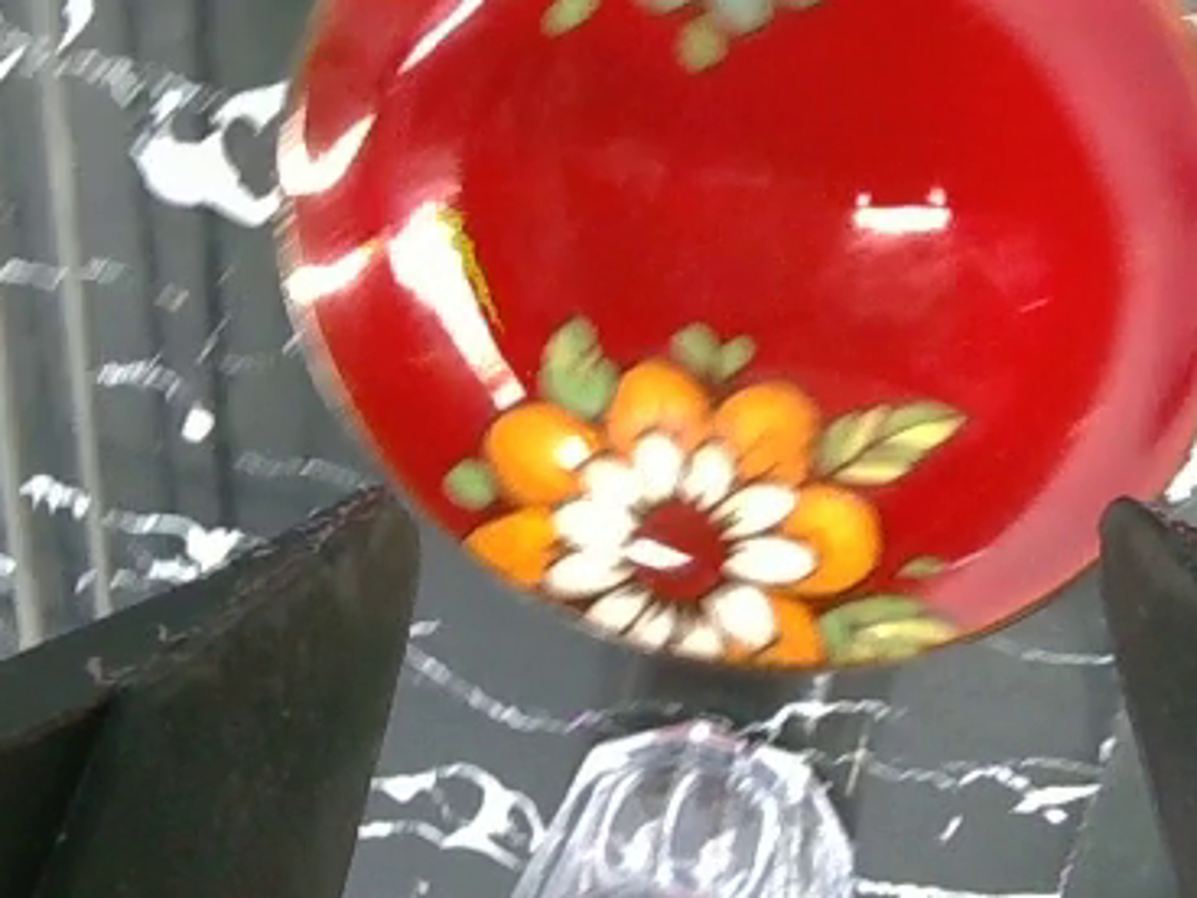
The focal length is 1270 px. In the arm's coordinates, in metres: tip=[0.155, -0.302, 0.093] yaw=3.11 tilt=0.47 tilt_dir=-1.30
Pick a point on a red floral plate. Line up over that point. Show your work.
Red floral plate: pixel (759, 183)
Going straight down, the gripper lands at: (834, 289)
Offset right in the image ≈ -0.013 m
Offset up in the image ≈ 0.018 m
Image right, in the arm's axes = (cos(yaw), sin(yaw)) = (cos(3.11), sin(3.11)) = (-1.000, 0.032)
Image up, in the arm's axes = (-sin(yaw), cos(yaw)) = (-0.032, -1.000)
Move = offset right × image right + offset up × image up = -0.013 × (-1.000, 0.032) + 0.018 × (-0.032, -1.000) = (0.012, -0.018) m
New position = tip + move = (0.155, -0.302) + (0.012, -0.018) = (0.167, -0.320) m
Length of the move = √(0.012² + (-0.018)²) = 0.022 m
Lined up already (within 0.02 m)? 0.022 ≥ 0.02, so no
